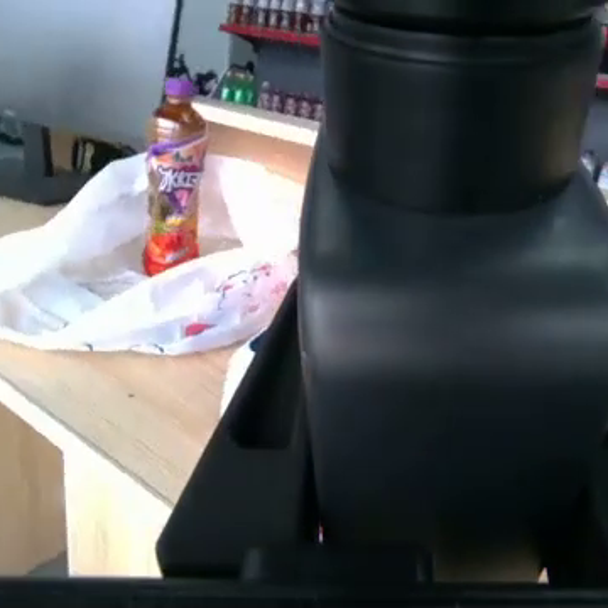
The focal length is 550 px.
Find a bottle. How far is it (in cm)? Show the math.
Pixel: (176, 125)
Edge pixels: (149, 177), (200, 179)
Size in the image = √((200 − 149)² + (179 − 177)²) = 51 px
Real size ≈ 4.9 cm
Depth = focal length × real size / size in the image = 550 × 4.9 / 51 = 52.8 cm
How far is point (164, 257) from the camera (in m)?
0.585
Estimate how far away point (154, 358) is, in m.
0.444
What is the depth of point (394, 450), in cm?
6.3
